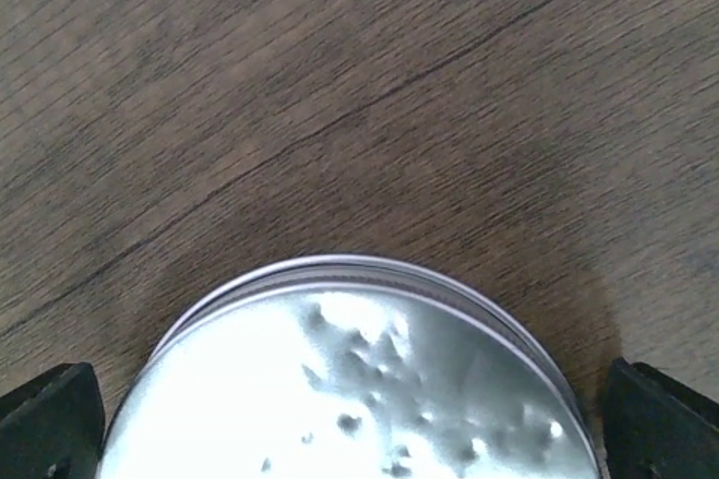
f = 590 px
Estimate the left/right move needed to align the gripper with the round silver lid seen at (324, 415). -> Left: 0.4 centimetres.
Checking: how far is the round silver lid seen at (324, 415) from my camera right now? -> 8.6 centimetres.
